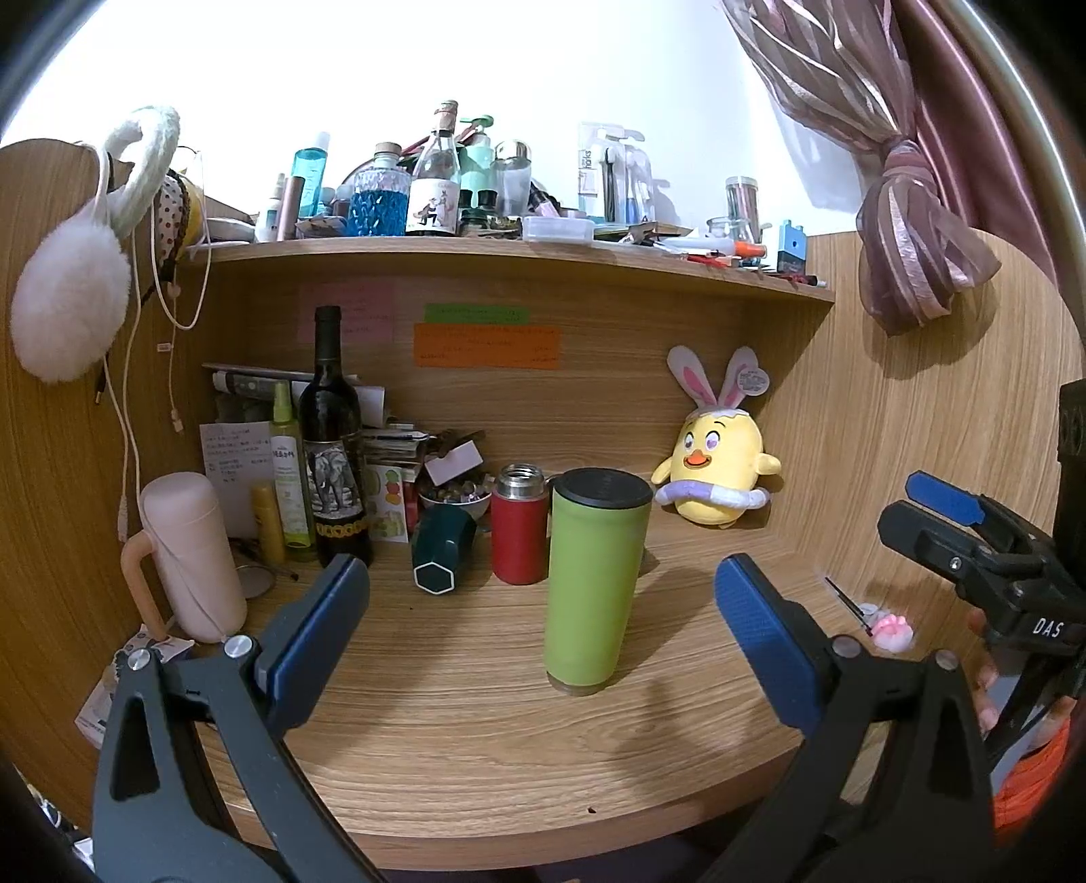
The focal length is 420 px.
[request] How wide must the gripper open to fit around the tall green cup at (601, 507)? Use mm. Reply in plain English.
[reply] 59 mm
